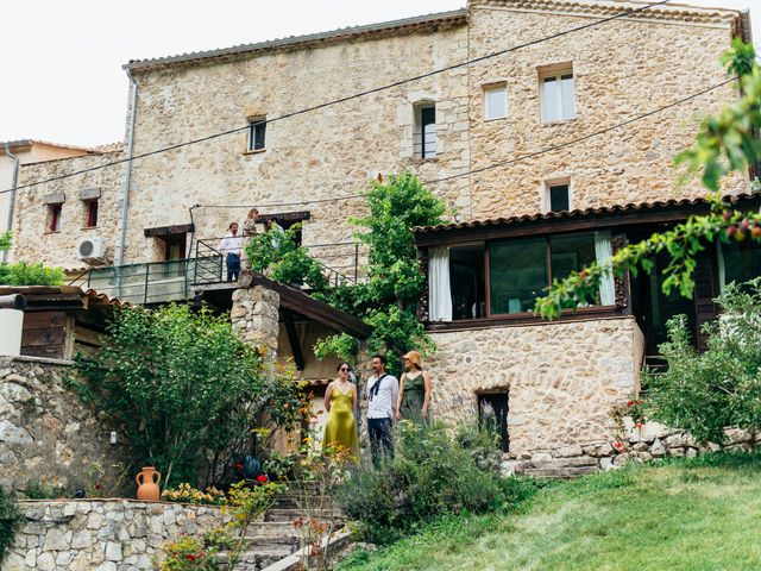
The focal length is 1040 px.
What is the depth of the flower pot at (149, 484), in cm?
1132.0
